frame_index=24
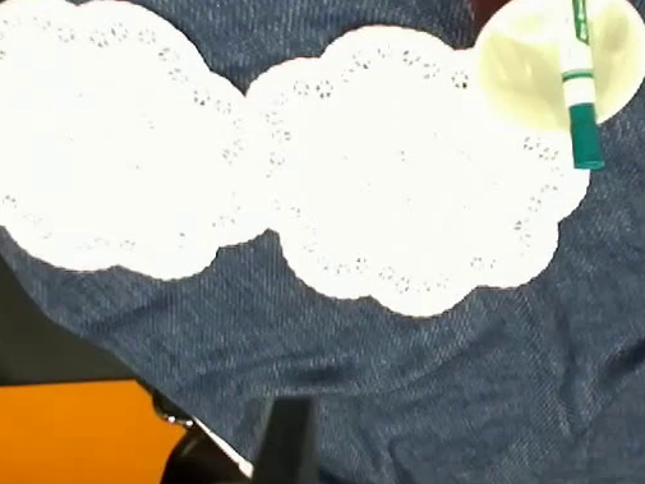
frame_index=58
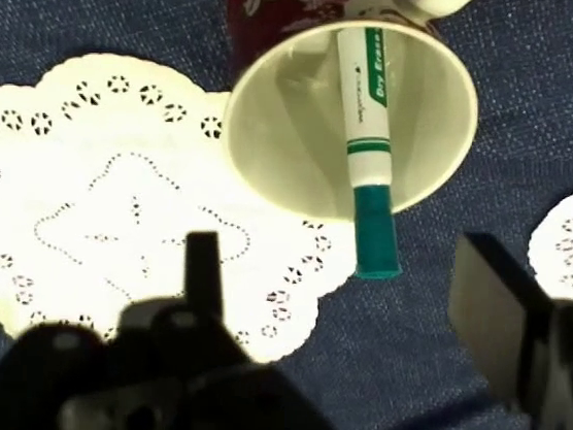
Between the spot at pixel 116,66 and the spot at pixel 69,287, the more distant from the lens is the spot at pixel 69,287.
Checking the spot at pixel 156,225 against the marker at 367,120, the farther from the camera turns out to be the spot at pixel 156,225.
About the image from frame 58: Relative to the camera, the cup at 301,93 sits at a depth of 33.8 centimetres.
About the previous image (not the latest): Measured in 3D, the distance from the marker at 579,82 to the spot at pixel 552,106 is 2.6 centimetres.
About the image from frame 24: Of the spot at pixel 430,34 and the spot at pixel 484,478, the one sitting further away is the spot at pixel 484,478.
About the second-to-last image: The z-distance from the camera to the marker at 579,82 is 50.7 centimetres.
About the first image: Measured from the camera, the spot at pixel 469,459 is 91.0 centimetres away.
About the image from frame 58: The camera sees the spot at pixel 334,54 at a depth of 34.1 centimetres.
